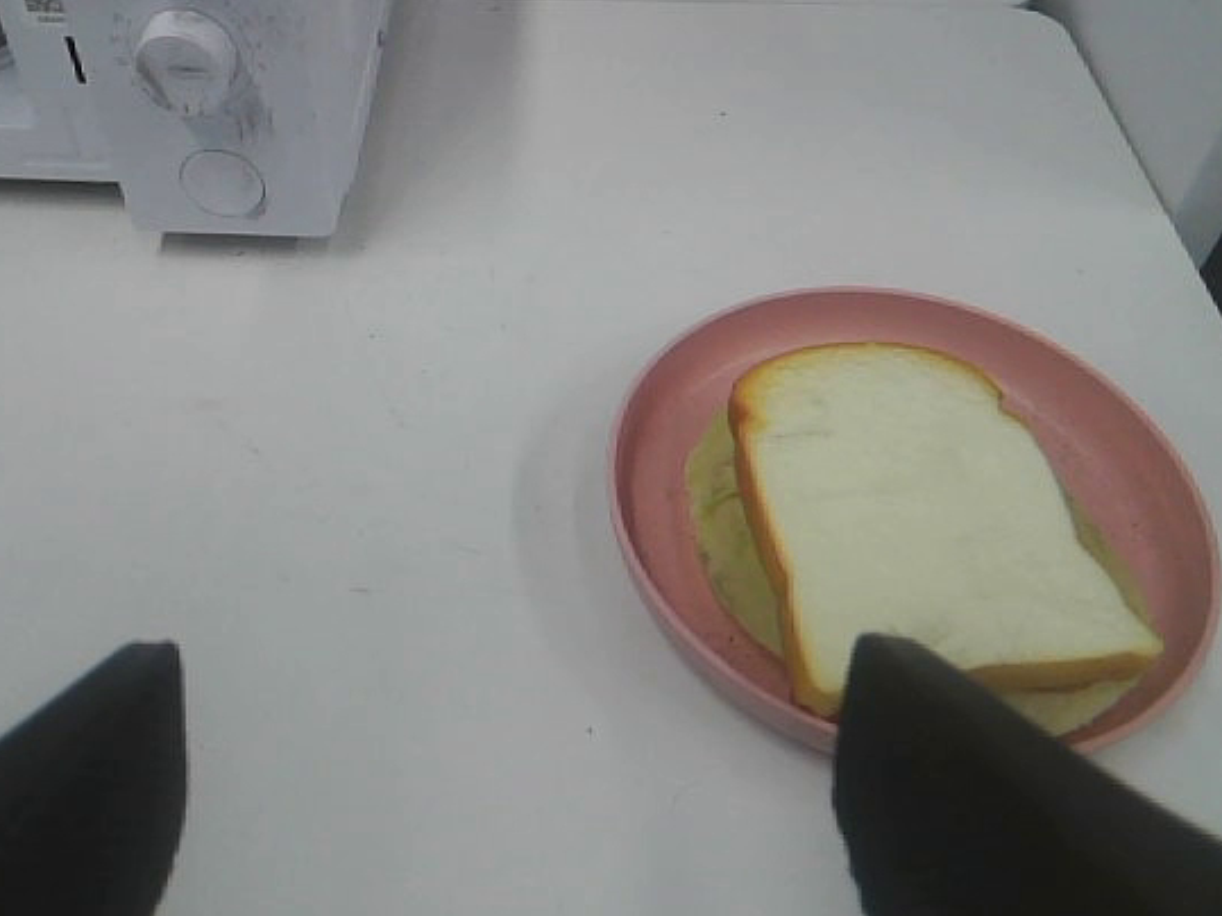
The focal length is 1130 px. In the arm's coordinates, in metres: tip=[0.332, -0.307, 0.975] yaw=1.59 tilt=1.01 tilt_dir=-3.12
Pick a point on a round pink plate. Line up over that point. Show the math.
Round pink plate: pixel (660, 436)
Where the gripper would land: below the picture
Error right in the picture ≈ 0.066 m
Error up in the picture ≈ 0.217 m
Picture right, in the arm's axes = (cos(yaw), sin(yaw)) = (cos(1.59), sin(1.59)) = (-0.019, 1.000)
Picture up, in the arm's axes = (-sin(yaw), cos(yaw)) = (-1.000, -0.019)
Move = error right * picture right + error up * picture up = 0.066 * (-0.019, 1.000) + 0.217 * (-1.000, -0.019) = (-0.218, 0.062) m
New position = tip + move = (0.332, -0.307) + (-0.218, 0.062) = (0.114, -0.245) m
Length of the move = sqrt((-0.218)^2 + 0.062^2) = 0.227 m
Lined up to begin with (within 0.02 m)? 0.227 >= 0.02, so no
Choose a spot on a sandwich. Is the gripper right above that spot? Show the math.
Sandwich: pixel (910, 520)
Where the gripper would land: below the picture
Error right in the picture ≈ 0.136 m
Error up in the picture ≈ 0.150 m
Picture right, in the arm's axes = (cos(yaw), sin(yaw)) = (cos(1.59), sin(1.59)) = (-0.019, 1.000)
Picture up, in the arm's axes = (-sin(yaw), cos(yaw)) = (-1.000, -0.019)
Move = error right * picture right + error up * picture up = 0.136 * (-0.019, 1.000) + 0.150 * (-1.000, -0.019) = (-0.153, 0.133) m
New position = tip + move = (0.332, -0.307) + (-0.153, 0.133) = (0.179, -0.174) m
Length of the move = sqrt((-0.153)^2 + 0.133^2) = 0.203 m
Lined up (within 0.02 m)? 0.203 >= 0.02, so no
